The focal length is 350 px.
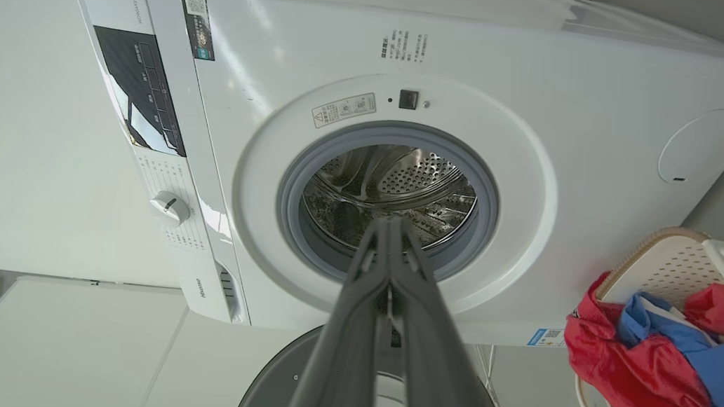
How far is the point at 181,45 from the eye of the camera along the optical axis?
1.280 ft

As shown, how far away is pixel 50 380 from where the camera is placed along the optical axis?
3.948ft

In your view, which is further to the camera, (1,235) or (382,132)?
(1,235)

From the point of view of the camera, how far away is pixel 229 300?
2.215ft

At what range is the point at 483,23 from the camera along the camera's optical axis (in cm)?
34.8

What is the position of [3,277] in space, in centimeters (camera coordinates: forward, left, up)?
(162.1, 164.8, -34.4)

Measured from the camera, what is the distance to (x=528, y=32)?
0.350m

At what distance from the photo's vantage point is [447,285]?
63.7 cm

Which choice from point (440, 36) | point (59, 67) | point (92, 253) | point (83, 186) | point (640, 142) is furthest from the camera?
point (92, 253)

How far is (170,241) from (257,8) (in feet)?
1.377

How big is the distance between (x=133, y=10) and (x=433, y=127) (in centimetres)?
35.9

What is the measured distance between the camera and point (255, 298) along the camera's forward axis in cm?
66.0

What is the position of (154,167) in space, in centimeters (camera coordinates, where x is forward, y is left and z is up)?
(51.7, 29.8, 5.3)

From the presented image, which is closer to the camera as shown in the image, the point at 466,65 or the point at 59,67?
the point at 466,65

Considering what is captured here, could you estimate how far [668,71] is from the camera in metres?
0.364

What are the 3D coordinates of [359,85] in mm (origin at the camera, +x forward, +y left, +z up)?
(412, 3, 140)

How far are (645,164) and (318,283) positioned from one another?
54.8 cm

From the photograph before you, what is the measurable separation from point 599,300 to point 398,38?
19.24 inches

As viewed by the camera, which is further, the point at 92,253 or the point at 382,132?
the point at 92,253

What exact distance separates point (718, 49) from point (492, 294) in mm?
469

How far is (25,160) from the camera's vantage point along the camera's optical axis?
3.968ft

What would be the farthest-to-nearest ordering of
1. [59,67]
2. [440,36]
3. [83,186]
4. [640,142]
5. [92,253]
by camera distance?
[92,253] → [83,186] → [59,67] → [640,142] → [440,36]

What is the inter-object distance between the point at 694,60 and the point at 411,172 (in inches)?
23.44
